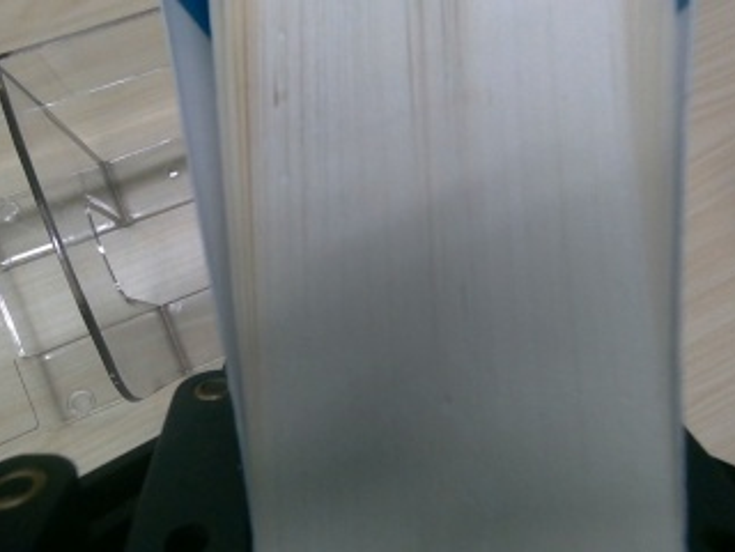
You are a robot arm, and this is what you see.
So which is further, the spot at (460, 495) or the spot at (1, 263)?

The spot at (1, 263).

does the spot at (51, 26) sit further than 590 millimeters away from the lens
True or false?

False.

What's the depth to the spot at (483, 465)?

59 millimeters.

